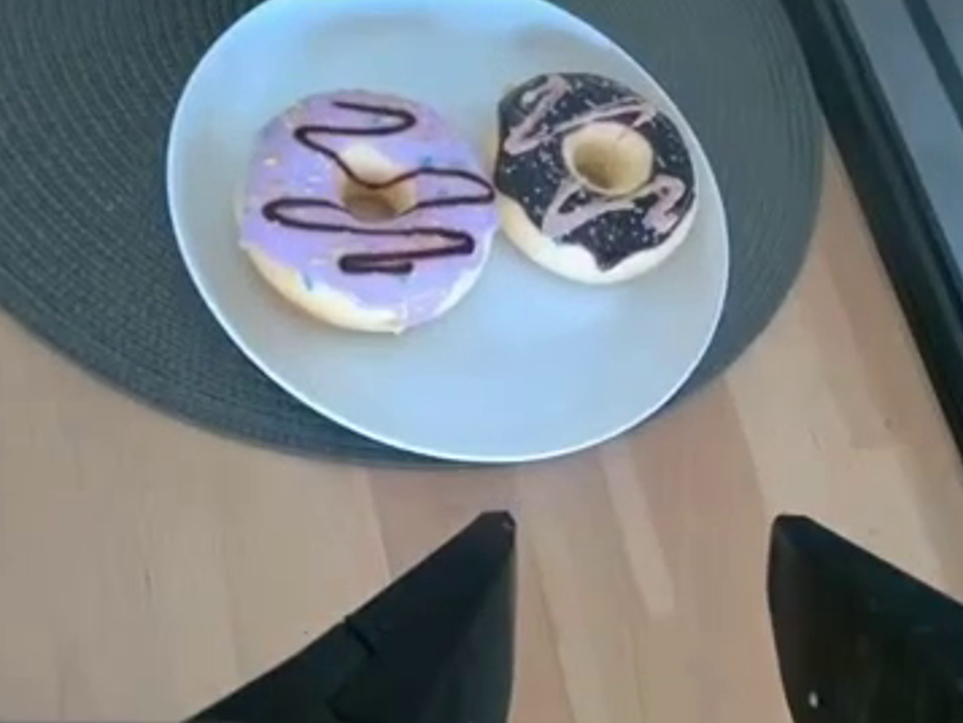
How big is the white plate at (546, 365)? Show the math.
Actual size ≈ 19.5 cm
Edge pixels: (187, 84), (706, 344)
Apparent size = √((706 − 187)² + (344 − 84)²) = 580 px
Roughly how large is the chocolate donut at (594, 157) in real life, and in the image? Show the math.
Actual size ≈ 7.5 cm
Edge pixels: (494, 178), (694, 178)
Apparent size = 694 − 494 = 200 px
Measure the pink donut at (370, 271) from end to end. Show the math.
Actual size ≈ 7.6 cm
Edge pixels: (251, 175), (488, 247)
Apparent size = √((488 − 251)² + (247 − 175)²) = 248 px
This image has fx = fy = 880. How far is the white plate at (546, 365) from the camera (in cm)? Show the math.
Distance from the camera = focal length × actual size ÷ apparent size = 880 × 19.5 ÷ 580 = 29.6 cm
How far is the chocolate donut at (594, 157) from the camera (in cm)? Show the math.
Distance from the camera = focal length × actual size ÷ apparent size = 880 × 7.5 ÷ 200 = 33.0 cm
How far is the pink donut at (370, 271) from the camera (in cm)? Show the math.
Distance from the camera = focal length × actual size ÷ apparent size = 880 × 7.6 ÷ 248 = 27.0 cm
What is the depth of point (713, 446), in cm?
32.9
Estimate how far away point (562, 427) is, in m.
0.291
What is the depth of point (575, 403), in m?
0.299
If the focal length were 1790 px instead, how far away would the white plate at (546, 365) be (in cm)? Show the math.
Distance from the camera = focal length × actual size ÷ apparent size = 1790 × 19.5 ÷ 580 = 60.2 cm
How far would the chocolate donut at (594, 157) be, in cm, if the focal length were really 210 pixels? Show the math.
Distance from the camera = focal length × actual size ÷ apparent size = 210 × 7.5 ÷ 200 = 7.9 cm
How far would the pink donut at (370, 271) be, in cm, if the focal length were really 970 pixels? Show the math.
Distance from the camera = focal length × actual size ÷ apparent size = 970 × 7.6 ÷ 248 = 29.7 cm
